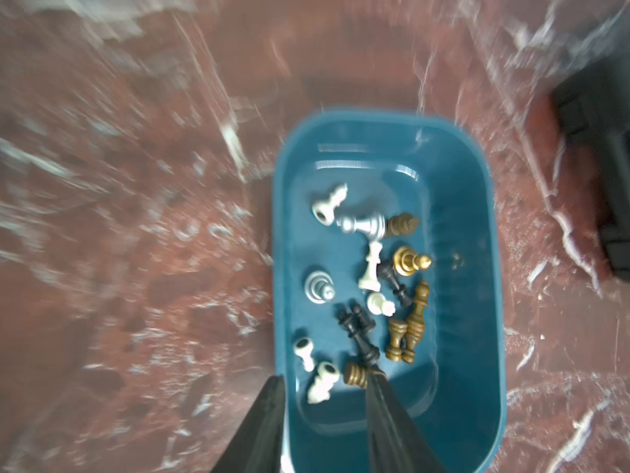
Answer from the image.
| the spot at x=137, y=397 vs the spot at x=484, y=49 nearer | spot at x=137, y=397 |
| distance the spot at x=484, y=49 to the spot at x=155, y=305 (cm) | 40.2 |
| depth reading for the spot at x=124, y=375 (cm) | 20.1 |
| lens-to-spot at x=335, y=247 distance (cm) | 23.5 |
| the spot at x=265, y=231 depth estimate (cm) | 22.7 |
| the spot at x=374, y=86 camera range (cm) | 25.6 |
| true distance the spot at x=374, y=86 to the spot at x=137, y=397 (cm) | 31.7 |
